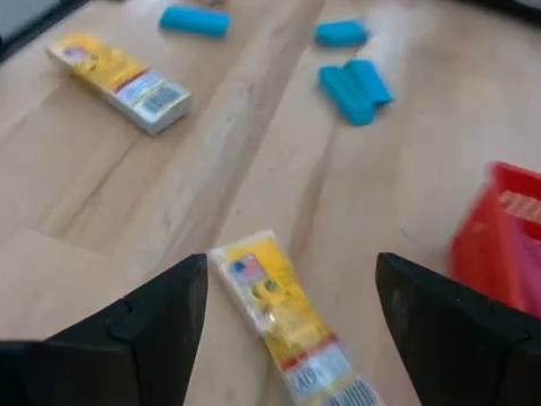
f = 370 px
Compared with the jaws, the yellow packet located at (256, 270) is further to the left in the image.
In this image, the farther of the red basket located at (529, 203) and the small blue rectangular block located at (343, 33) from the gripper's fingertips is the small blue rectangular block.
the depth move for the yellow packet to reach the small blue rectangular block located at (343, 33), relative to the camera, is farther
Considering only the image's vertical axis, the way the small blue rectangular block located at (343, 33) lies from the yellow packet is up.
